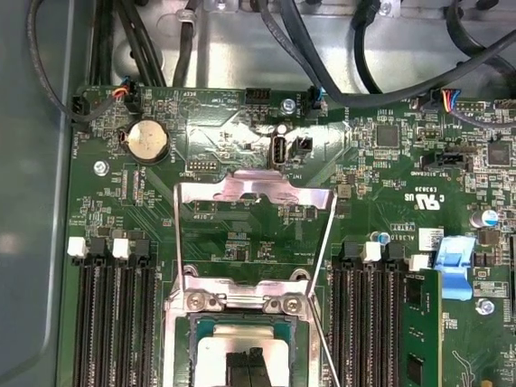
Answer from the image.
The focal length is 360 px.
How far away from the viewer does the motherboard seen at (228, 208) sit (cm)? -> 18.0cm
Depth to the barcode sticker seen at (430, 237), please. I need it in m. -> 0.180m
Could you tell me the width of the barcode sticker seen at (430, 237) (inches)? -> 0.5in
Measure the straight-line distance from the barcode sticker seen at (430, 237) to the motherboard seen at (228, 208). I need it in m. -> 0.103m
